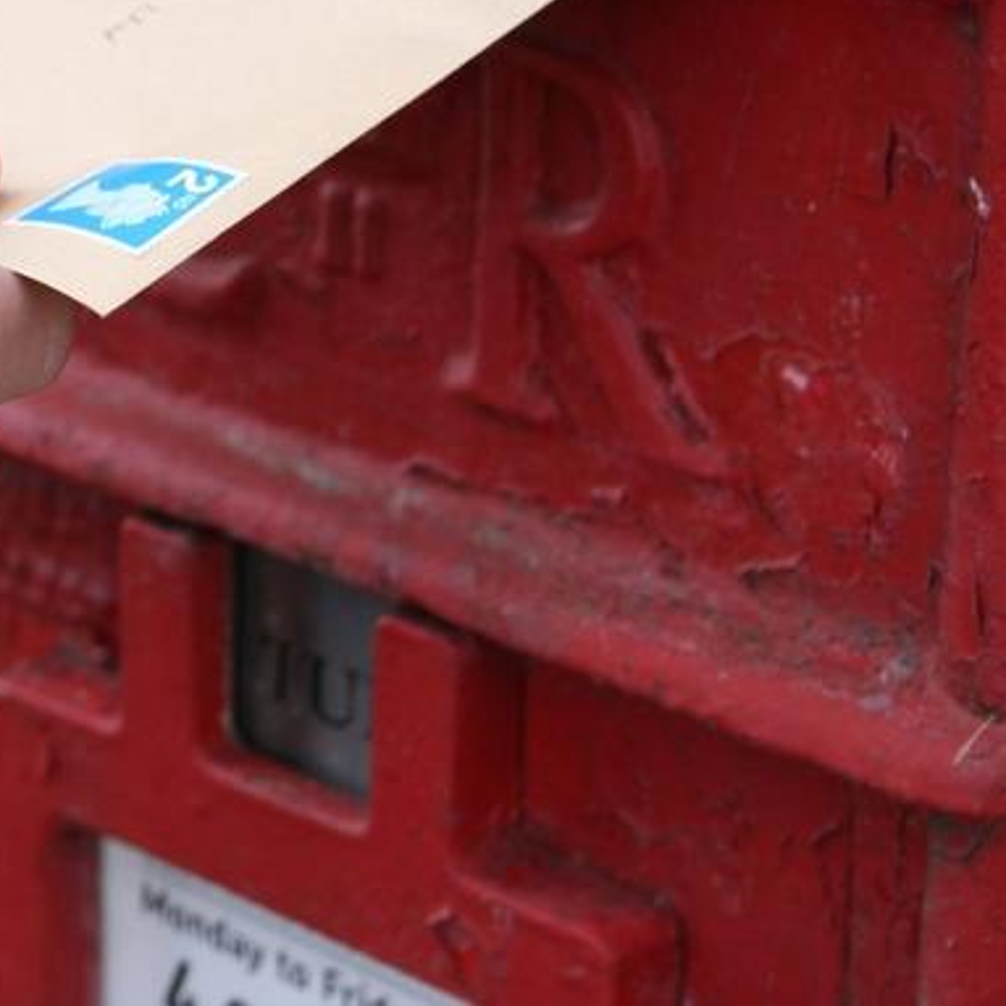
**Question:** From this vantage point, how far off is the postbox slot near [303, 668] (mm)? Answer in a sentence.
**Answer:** The postbox slot near [303, 668] is at a depth of 664 millimetres.

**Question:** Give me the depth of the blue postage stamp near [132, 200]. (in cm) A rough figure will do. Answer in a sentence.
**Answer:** The estimated depth of the blue postage stamp near [132, 200] from the camera is 54 centimetres.

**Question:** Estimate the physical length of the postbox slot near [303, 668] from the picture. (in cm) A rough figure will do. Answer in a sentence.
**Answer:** The length of the postbox slot near [303, 668] is about 4 centimetres.

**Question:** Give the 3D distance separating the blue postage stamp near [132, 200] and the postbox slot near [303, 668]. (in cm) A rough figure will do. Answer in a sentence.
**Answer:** Taking depth into account, the blue postage stamp near [132, 200] and the postbox slot near [303, 668] are 14 centimetres apart.

